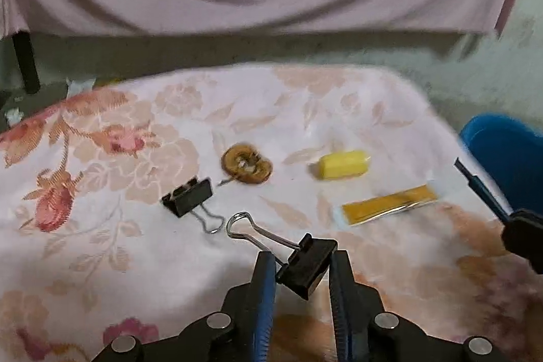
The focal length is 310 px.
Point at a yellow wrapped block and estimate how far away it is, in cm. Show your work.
Position in the image: (342, 164)
Endpoints: (317, 168), (369, 161)
Size in pixels = sqrt((369 - 317)^2 + (168 - 161)^2) = 52 px
Real size: about 3.4 cm
Depth = focal length * real size / size in pixels = 310 * 3.4 / 52 = 20.3 cm
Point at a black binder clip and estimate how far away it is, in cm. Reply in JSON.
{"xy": [306, 265], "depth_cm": 12.1}
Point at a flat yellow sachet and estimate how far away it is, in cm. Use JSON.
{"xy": [392, 205], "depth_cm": 18.3}
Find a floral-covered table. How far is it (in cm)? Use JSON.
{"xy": [42, 296], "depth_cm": 9.3}
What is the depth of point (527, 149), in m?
0.386
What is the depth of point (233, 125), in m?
0.204
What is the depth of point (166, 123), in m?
0.190
